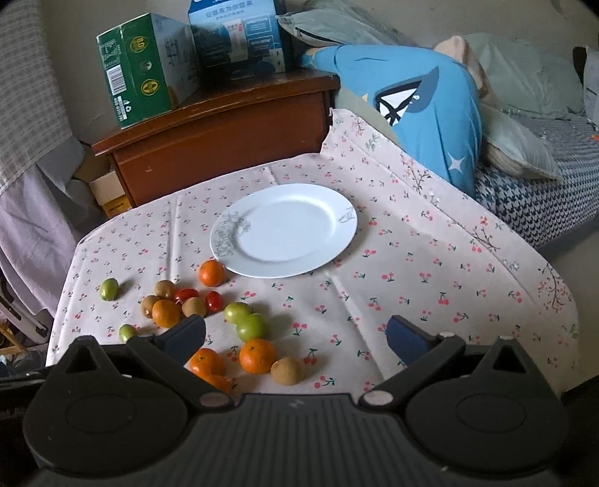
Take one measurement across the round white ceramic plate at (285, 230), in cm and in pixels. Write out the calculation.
Actual size ≈ 20.1 cm
Opposite edges: (210, 242), (357, 219)
Size in pixels = √((357 − 210)² + (242 − 219)²) = 149 px
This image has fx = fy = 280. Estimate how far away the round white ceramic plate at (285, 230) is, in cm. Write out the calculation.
Distance from the camera = focal length × actual size / size in pixels = 280 × 20.1 / 149 = 37.8 cm
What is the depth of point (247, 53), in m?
0.56
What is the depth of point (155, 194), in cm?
51.4
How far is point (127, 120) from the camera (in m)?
0.40
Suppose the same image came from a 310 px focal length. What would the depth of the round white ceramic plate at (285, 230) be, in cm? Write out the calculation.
Distance from the camera = focal length × actual size / size in pixels = 310 × 20.1 / 149 = 41.8 cm
